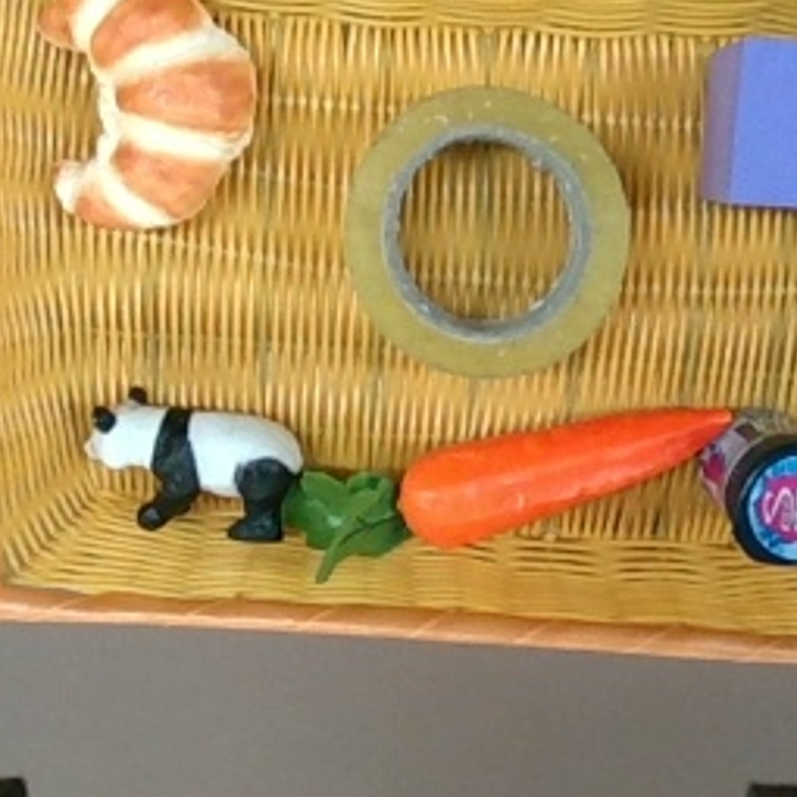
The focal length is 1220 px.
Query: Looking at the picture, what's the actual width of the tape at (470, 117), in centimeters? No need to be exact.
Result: 11
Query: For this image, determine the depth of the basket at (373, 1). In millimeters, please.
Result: 485
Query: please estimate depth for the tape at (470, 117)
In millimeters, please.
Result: 458
